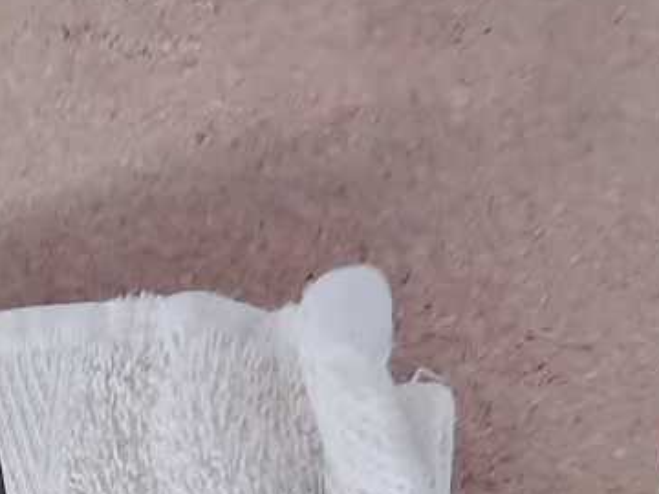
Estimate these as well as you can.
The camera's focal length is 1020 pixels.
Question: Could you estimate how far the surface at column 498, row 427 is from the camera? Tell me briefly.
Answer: 167 millimeters from the camera.

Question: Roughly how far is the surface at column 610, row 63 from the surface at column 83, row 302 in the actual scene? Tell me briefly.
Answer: Best guess: 104 millimeters.

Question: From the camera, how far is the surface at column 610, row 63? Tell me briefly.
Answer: Somewhere near 169 millimeters.

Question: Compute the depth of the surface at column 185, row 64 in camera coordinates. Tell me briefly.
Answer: 181 millimeters.

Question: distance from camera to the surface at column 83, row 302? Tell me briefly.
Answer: 180 millimeters or so.

